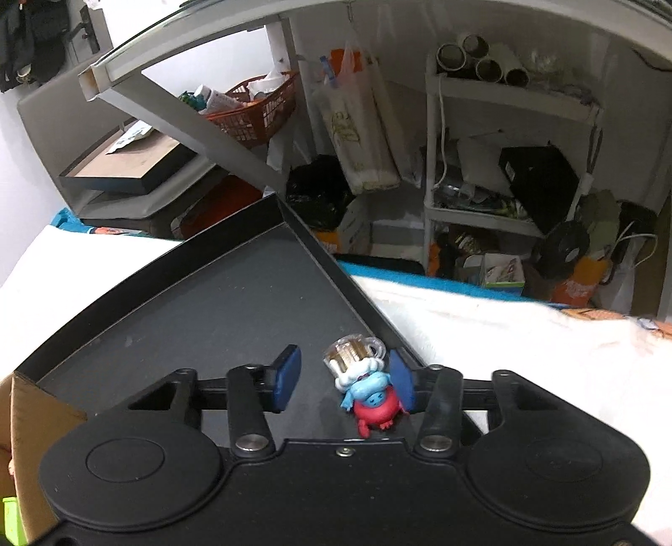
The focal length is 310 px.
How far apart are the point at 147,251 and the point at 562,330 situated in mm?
380

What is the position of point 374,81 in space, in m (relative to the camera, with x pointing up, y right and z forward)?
(0.293, 0.044, 0.407)

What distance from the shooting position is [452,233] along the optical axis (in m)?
0.686

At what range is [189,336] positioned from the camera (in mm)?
215

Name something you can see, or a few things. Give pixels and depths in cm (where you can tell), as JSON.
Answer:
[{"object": "clear mug", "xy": [352, 357]}, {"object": "red basket", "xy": [256, 109], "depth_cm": 41.2}, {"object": "black tray", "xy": [235, 303], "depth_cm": 22.9}, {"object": "cardboard box", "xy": [30, 420]}]

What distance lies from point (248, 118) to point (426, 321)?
0.399 metres

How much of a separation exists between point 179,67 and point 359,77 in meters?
0.557

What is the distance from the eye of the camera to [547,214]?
1.463 ft

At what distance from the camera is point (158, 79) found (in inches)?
24.94

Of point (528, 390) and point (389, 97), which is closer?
point (528, 390)

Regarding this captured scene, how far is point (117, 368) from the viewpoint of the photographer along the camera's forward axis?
0.203 meters

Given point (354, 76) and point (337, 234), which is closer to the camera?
point (354, 76)

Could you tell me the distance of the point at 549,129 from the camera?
1.484ft

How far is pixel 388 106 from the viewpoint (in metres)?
0.429

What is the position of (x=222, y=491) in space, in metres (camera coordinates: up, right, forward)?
(-0.037, -0.021, 0.042)

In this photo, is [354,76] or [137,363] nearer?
[137,363]

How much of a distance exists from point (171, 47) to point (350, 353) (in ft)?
0.885

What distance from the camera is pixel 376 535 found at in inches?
1.36
